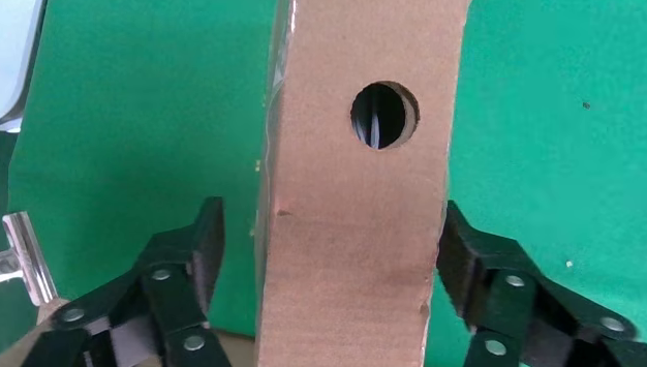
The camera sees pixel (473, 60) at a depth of 15.1 inches.
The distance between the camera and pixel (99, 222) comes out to 14.4 inches.
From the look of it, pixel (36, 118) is 14.1 inches from the camera.
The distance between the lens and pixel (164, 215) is 14.5 inches.
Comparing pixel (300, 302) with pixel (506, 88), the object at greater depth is pixel (506, 88).
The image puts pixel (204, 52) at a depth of 14.3 inches.
